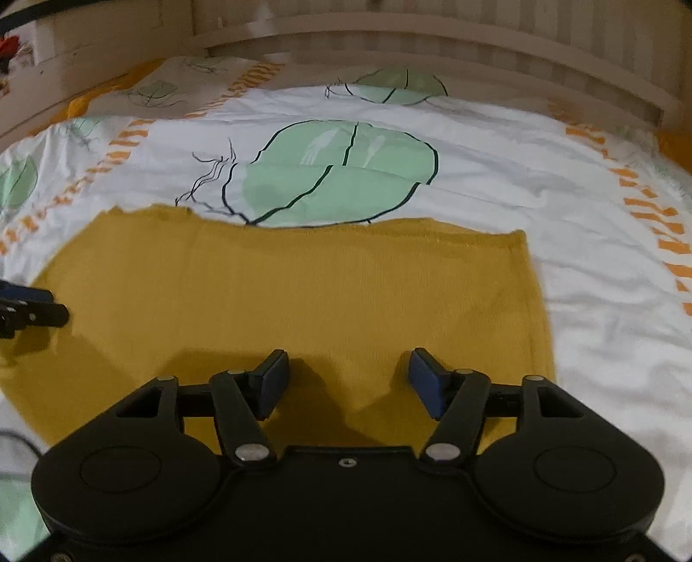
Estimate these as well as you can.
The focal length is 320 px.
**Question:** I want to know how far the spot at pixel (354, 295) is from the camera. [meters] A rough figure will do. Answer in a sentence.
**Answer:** The depth of the spot at pixel (354, 295) is 0.19m.

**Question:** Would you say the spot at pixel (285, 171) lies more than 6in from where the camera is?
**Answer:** yes

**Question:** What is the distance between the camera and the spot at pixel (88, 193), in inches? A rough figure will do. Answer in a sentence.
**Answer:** Measured from the camera, the spot at pixel (88, 193) is 14in away.

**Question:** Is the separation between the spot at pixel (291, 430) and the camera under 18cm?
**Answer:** yes

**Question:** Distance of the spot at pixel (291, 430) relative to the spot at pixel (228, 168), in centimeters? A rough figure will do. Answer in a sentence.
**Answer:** The estimated distance from the spot at pixel (291, 430) to the spot at pixel (228, 168) is 35cm.

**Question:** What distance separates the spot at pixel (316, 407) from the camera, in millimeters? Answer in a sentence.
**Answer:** The estimated depth of the spot at pixel (316, 407) from the camera is 141mm.

